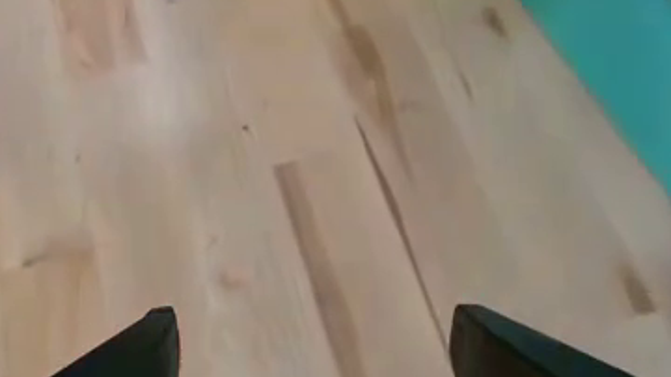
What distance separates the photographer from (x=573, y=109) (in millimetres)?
298

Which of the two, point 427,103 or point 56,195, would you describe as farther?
point 427,103

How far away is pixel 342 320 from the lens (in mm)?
252

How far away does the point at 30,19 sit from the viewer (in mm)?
318

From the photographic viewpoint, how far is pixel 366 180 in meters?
0.280

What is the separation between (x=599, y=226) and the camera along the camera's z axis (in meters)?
0.272

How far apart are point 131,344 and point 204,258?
178mm

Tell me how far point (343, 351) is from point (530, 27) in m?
0.187

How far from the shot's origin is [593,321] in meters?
0.254

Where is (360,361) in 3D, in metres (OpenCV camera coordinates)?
(0.010, 0.070, 0.244)

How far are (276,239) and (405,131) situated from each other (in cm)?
8.0

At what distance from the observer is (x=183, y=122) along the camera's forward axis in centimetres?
29.1

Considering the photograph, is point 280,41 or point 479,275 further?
point 280,41

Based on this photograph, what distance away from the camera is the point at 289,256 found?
26.3cm

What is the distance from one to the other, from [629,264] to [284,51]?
185mm

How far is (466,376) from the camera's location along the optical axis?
0.112m

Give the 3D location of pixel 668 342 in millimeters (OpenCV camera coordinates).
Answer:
(132, 62, 251)

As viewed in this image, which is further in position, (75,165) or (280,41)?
(280,41)

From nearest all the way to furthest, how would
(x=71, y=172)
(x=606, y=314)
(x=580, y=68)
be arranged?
1. (x=606, y=314)
2. (x=71, y=172)
3. (x=580, y=68)

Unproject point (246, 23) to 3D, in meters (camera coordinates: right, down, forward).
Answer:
(-0.046, -0.084, 0.317)

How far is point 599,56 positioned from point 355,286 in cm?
14.8

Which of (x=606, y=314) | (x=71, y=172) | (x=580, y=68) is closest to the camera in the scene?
(x=606, y=314)

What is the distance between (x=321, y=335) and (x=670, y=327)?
5.51 inches
